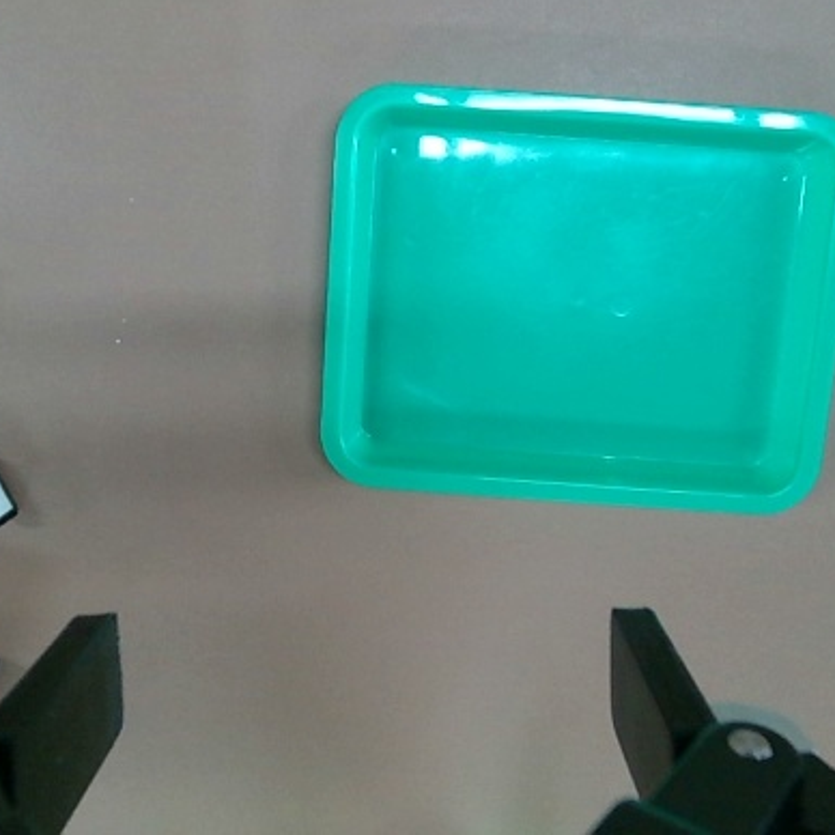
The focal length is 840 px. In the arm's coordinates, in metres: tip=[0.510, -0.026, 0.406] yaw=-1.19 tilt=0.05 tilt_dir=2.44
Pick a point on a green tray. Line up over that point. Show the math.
Green tray: at (590, 291)
Spot straight below the gripper: (427, 325)
Offset right in the picture ≈ 0.110 m
Offset up in the picture ≈ 0.022 m
Picture right, in the arm's axes = (cos(yaw), sin(yaw)) = (cos(-1.19), sin(-1.19)) = (0.372, -0.928)
Picture up, in the arm's axes = (-sin(yaw), cos(yaw)) = (0.928, 0.372)
Move = offset right × picture right + offset up × picture up = 0.110 × (0.372, -0.928) + 0.022 × (0.928, 0.372) = (0.061, -0.094) m
Goal = tip + move = (0.510, -0.026) + (0.061, -0.094) = (0.571, -0.120) m
Distance to move = √(0.061² + (-0.094)²) = 0.112 m
Already lined up (within 0.02 m)? 0.112 ≥ 0.02, so no
